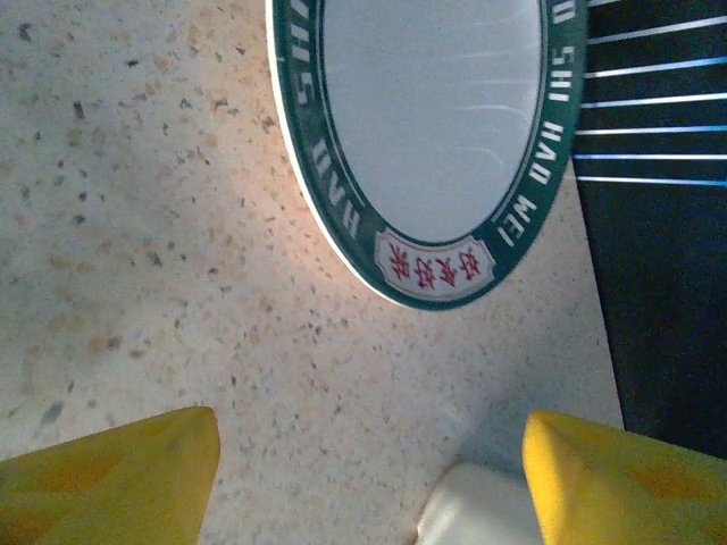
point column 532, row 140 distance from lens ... 0.214 m.
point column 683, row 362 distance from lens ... 0.388 m.
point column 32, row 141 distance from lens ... 0.087 m.
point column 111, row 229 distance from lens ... 0.101 m.
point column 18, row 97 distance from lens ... 0.085 m.
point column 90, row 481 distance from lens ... 0.072 m.
